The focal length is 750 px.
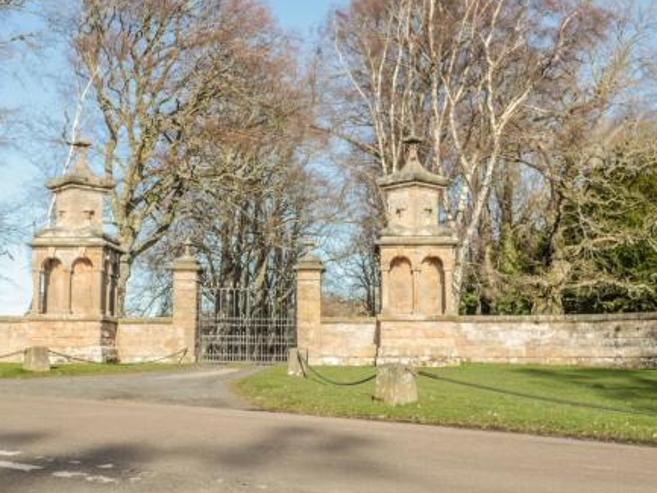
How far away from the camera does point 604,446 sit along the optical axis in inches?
337

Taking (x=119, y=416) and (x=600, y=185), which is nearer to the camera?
(x=119, y=416)

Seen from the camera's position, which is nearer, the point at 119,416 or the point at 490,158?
the point at 119,416

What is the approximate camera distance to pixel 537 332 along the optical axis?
2256cm

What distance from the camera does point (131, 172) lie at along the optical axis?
2869cm

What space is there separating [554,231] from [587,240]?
1636 mm

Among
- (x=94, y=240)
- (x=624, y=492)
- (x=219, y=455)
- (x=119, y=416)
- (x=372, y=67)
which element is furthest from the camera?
(x=372, y=67)

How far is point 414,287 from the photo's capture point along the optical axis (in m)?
22.2

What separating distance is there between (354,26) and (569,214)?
1108 centimetres

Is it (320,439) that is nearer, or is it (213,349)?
(320,439)

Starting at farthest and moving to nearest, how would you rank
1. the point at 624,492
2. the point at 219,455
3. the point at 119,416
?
the point at 119,416, the point at 219,455, the point at 624,492

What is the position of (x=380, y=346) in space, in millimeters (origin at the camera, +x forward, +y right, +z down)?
(21800, 1495, 2912)

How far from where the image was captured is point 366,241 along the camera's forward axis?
3769 centimetres

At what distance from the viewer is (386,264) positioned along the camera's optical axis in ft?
74.1

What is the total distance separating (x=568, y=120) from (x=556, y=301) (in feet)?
22.0

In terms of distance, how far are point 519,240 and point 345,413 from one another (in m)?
21.2

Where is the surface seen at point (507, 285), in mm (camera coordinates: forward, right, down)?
(27803, 6605, 1454)

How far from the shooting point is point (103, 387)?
49.2 ft

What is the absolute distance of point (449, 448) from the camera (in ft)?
26.9

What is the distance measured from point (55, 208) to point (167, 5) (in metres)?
10.0

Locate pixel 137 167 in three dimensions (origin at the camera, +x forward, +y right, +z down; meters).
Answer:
(29.04, -7.49, -3.09)

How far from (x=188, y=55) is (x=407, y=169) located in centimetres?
1185

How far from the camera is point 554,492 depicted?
19.8ft
